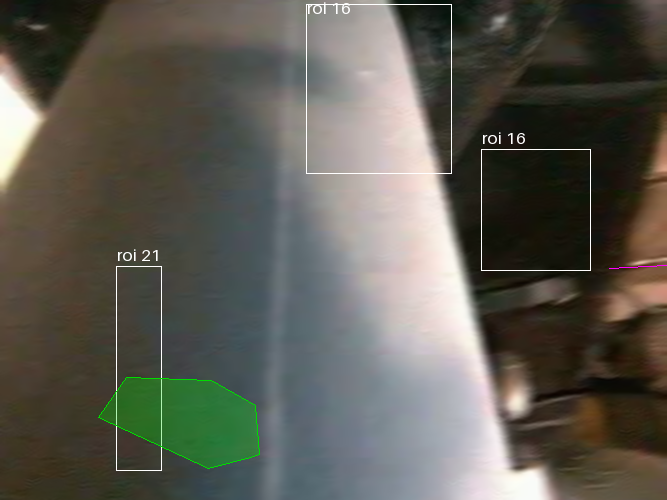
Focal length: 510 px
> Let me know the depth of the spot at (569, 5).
16.8 cm from the camera.
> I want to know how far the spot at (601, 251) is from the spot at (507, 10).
My estimate is 24.2 cm.
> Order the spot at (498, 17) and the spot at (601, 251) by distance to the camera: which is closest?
It looks like the spot at (498, 17) is nearer.
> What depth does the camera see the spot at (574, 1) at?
Maybe 16.7 cm.
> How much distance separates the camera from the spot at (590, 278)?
Estimated at 29.3 cm.
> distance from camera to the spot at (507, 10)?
It's about 6.6 cm away.
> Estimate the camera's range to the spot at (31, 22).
Around 6.7 cm.
